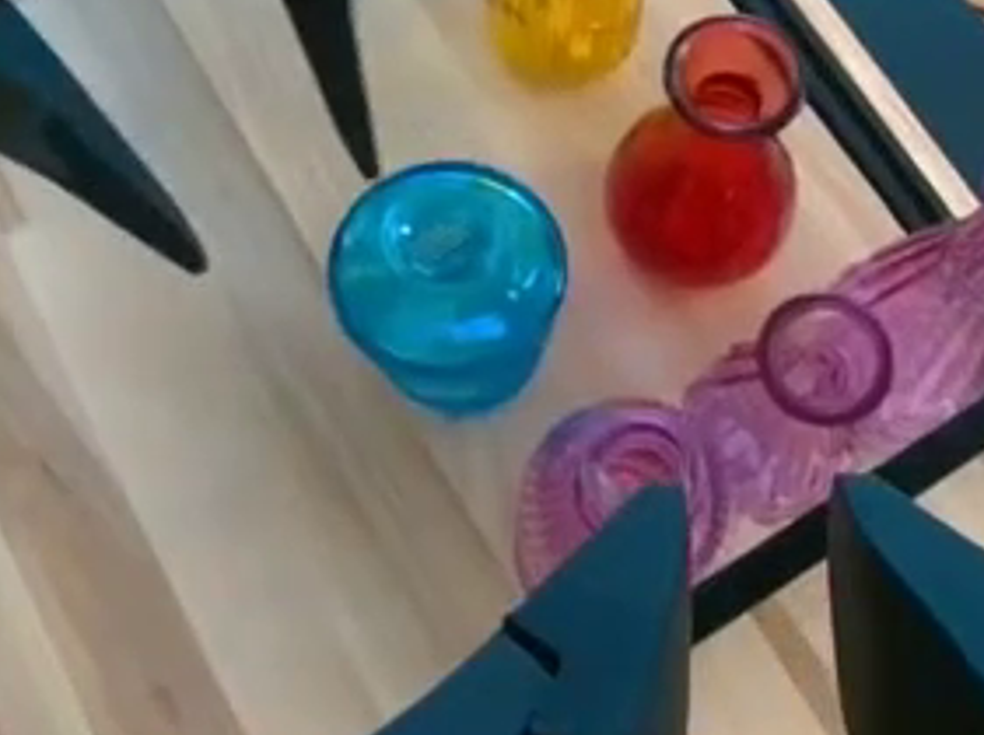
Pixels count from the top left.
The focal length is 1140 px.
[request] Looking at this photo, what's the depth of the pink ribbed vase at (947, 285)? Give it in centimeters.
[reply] 32.4 cm
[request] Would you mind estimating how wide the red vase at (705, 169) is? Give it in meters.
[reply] 0.059 m
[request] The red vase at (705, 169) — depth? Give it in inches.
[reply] 14.5 in
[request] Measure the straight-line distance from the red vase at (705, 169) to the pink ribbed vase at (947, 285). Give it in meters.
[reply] 0.090 m
